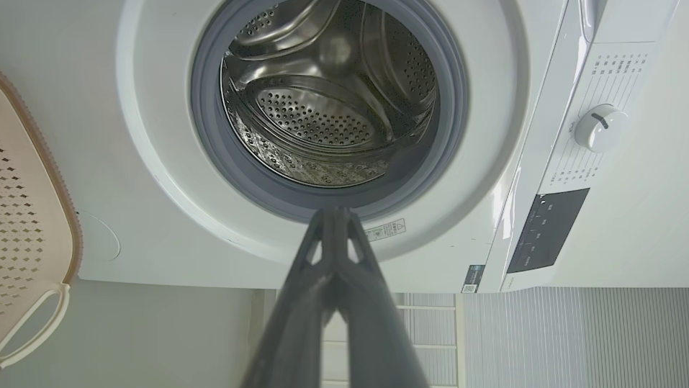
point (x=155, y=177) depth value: 48.5 cm
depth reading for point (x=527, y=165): 46.8 cm
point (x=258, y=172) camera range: 53.0 cm
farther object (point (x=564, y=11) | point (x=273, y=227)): point (x=273, y=227)
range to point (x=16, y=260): 44.5 cm
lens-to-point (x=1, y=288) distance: 42.1 cm
